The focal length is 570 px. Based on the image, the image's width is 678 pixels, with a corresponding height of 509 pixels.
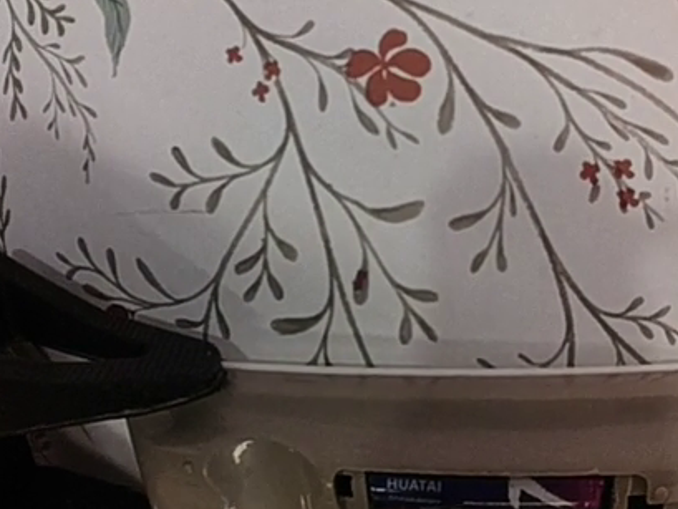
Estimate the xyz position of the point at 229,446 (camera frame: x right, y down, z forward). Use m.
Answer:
(-0.022, 0.038, 0.108)

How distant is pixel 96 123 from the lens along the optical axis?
0.130m

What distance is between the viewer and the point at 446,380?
0.101 metres

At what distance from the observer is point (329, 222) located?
114 millimetres

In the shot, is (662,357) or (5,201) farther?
(5,201)

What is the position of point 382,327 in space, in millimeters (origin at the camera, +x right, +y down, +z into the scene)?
(9, 15, 115)

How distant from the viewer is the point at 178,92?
0.394 feet

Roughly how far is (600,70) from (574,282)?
0.040 metres

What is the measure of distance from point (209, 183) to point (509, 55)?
6.8 centimetres

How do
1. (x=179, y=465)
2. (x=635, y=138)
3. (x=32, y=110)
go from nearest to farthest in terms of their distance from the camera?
(x=635, y=138) < (x=179, y=465) < (x=32, y=110)

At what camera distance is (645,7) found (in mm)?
85

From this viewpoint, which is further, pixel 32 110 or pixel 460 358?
pixel 32 110

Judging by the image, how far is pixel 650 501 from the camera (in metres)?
0.080

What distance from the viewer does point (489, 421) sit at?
0.092m

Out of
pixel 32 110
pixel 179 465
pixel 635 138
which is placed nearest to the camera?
pixel 635 138

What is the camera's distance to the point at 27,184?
0.466 feet

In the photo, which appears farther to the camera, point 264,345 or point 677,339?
point 264,345

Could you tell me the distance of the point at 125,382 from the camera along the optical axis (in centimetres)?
10.4

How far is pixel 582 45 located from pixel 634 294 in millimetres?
48

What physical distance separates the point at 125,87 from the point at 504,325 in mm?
101

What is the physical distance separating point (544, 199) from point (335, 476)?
0.064 metres

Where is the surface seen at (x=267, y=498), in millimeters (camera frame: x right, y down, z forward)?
(-15, 49, 107)
